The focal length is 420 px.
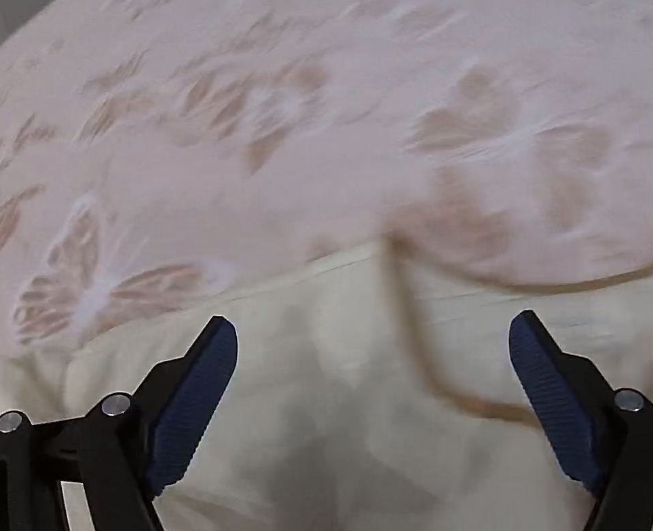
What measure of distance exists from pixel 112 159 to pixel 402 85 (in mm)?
213

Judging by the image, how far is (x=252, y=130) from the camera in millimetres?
260

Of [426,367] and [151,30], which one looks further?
[151,30]

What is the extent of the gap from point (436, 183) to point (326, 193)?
2.44 inches

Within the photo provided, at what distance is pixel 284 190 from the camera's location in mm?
231

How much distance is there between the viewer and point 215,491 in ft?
0.501

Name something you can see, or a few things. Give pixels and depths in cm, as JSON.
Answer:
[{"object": "garment", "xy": [343, 474], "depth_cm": 15.3}, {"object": "bed", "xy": [370, 68], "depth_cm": 28.7}, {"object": "cover", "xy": [234, 33], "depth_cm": 33.4}]

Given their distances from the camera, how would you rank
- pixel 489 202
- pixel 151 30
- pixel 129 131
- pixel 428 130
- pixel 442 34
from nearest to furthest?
pixel 489 202 < pixel 428 130 < pixel 129 131 < pixel 442 34 < pixel 151 30

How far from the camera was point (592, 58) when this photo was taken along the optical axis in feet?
0.931

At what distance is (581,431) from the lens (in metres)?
0.066

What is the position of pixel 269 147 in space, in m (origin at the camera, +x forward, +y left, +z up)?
(0.249, 0.036, 0.072)

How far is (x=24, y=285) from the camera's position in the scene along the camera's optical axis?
210mm

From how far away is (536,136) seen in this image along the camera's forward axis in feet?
0.778

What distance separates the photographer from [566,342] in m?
0.169

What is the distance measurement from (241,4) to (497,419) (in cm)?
42.9

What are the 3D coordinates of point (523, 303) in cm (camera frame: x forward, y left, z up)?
(18.2, -9.2, -2.0)

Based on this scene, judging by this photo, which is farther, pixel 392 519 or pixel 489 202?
pixel 489 202

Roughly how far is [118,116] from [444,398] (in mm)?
295
